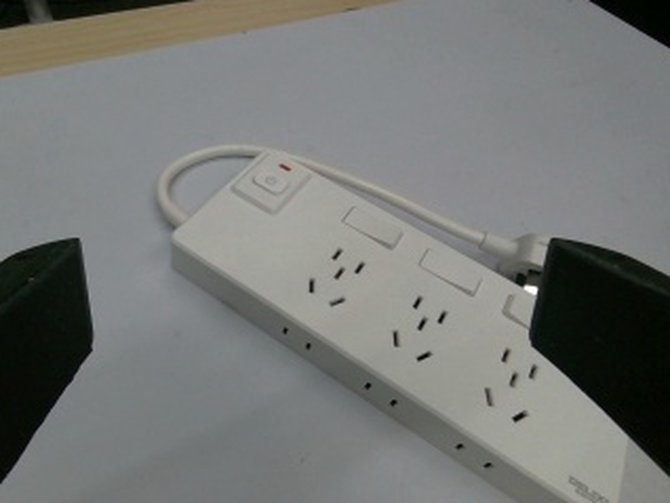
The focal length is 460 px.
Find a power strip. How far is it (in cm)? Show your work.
Location: (409, 320)
Edge pixels: (219, 193), (623, 465)
Size in pixels = √((623 − 219)² + (465 − 193)²) = 487 px
Physical size ≈ 21.3 cm
Distance = focal length × physical size ÷ size in pixels = 460 × 21.3 ÷ 487 = 20.1 cm
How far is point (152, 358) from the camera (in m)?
0.210
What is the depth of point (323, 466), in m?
0.191
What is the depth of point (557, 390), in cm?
19.6
